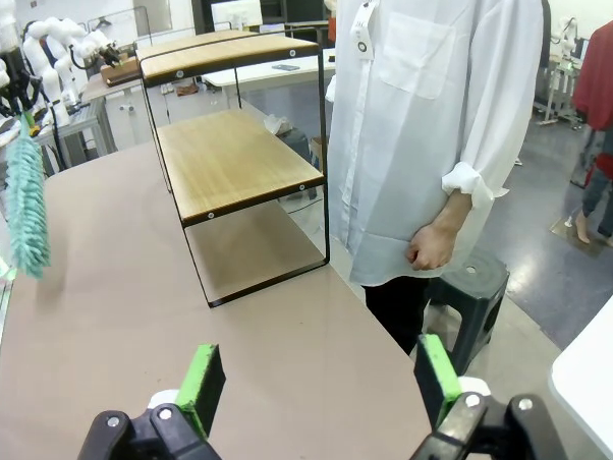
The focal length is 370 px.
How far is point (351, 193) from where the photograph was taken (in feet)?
2.339

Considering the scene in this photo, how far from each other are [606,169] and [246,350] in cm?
214.2

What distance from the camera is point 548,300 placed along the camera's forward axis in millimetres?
1531

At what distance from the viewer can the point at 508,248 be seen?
1.873 metres

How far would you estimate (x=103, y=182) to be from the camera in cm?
90.8

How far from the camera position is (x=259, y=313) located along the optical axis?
0.523 metres

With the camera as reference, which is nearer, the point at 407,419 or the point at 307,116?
the point at 407,419

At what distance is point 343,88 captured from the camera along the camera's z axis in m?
0.668

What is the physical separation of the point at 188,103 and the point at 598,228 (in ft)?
15.361

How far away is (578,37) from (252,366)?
191.27 inches

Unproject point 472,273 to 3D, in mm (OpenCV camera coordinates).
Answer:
(564, 143, 1152)

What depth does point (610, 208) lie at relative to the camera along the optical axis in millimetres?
1650

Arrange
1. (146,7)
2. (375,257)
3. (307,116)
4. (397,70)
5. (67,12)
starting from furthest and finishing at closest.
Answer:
1. (146,7)
2. (67,12)
3. (307,116)
4. (375,257)
5. (397,70)

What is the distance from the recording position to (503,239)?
1937 millimetres

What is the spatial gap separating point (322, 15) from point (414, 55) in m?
7.073

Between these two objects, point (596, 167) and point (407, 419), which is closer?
point (407, 419)

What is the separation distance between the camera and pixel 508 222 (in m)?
2.074

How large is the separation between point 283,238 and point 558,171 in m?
2.975

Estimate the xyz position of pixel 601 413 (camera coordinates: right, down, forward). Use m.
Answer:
(0.391, 0.237, 0.325)

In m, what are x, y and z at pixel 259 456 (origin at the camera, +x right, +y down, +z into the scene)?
(-0.052, 0.249, 0.349)

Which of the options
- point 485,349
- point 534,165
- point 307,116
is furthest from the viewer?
point 307,116

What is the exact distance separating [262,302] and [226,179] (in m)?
0.189

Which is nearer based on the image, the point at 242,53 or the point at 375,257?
the point at 242,53
